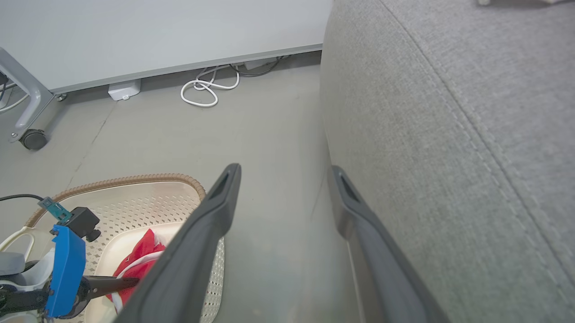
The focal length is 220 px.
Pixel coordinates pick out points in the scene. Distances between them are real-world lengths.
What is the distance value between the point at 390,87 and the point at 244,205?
373mm

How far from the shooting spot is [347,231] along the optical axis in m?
0.081

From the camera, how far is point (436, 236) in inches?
4.38

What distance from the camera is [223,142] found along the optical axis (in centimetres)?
56.5

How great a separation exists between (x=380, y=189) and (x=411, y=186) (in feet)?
0.104

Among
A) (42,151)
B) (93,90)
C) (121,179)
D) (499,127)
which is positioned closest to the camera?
(499,127)

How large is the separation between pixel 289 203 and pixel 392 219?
0.318 metres

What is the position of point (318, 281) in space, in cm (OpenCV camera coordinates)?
(5.6, 20.7, 36.9)

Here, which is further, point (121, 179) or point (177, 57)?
point (177, 57)

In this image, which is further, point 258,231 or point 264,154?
point 264,154

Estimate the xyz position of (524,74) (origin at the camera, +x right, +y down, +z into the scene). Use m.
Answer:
(0.124, -0.044, 0.105)

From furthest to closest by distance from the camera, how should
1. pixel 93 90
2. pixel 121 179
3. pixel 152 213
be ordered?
pixel 93 90 > pixel 152 213 > pixel 121 179

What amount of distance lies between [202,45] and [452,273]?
2.317 feet

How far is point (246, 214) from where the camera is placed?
1.474 ft

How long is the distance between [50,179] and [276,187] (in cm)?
61.4

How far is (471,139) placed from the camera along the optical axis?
10.7 centimetres

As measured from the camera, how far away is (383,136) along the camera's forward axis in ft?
0.527

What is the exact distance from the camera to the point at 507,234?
0.086 meters

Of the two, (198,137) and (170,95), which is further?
(170,95)

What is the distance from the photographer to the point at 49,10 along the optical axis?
0.490 m

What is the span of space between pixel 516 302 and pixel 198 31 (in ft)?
2.354

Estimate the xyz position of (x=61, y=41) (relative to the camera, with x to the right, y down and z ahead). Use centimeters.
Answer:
(-60.4, -32.2, 55.2)

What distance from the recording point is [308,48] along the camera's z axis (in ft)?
2.120
